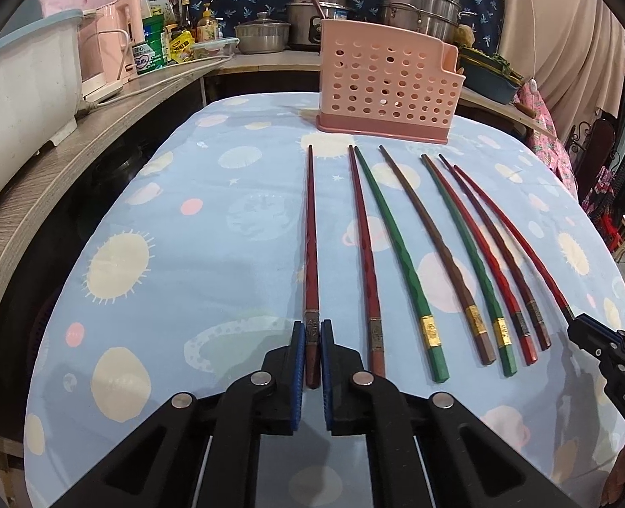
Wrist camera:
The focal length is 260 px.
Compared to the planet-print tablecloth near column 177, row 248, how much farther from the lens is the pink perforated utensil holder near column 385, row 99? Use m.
0.092 m.
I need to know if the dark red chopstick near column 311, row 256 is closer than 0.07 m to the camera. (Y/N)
N.
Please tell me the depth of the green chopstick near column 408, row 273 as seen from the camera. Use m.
0.161 m.
